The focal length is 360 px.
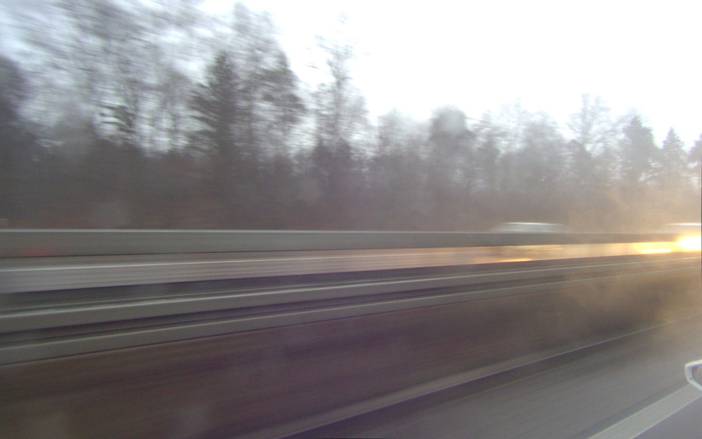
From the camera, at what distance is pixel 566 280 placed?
566 centimetres

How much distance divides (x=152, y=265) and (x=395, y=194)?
38639 millimetres

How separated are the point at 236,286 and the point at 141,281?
0.90 m

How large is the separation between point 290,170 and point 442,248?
1150 inches

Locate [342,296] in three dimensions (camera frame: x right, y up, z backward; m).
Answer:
(-0.11, -0.71, -3.57)

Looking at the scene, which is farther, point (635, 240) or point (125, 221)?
point (635, 240)

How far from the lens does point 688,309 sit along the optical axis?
19.9ft

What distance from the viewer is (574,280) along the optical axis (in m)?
5.62

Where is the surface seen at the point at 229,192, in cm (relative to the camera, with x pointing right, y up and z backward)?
(-1154, 262, -3356)

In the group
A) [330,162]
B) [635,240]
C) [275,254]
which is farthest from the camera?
[330,162]

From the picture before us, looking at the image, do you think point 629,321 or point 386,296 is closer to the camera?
point 386,296

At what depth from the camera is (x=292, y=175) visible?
107 ft

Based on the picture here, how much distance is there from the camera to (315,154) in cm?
4019

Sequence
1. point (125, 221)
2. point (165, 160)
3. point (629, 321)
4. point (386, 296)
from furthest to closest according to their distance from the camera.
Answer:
point (165, 160), point (629, 321), point (386, 296), point (125, 221)

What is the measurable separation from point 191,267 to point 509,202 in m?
53.9

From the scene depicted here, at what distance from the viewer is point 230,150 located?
1148 inches

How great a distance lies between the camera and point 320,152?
1559 inches

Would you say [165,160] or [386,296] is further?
[165,160]

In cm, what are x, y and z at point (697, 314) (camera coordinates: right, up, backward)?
(580, -149, -607)

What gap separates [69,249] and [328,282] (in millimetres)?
2281

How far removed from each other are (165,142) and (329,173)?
1766 cm

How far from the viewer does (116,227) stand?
2855mm

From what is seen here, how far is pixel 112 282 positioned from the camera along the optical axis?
2914mm
